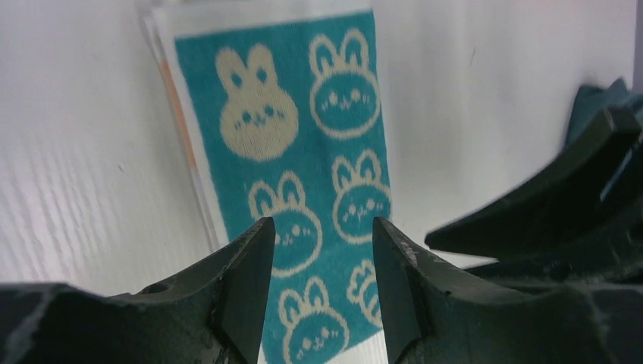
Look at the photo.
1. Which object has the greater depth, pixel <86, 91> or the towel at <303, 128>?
the towel at <303, 128>
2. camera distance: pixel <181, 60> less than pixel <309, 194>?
yep
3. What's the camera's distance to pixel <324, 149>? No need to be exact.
22 centimeters
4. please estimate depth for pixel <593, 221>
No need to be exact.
17 centimeters
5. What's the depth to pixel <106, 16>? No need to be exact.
17 centimeters
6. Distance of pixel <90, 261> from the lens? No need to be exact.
17 centimeters
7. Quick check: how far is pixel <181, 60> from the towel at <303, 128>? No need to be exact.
8 centimeters
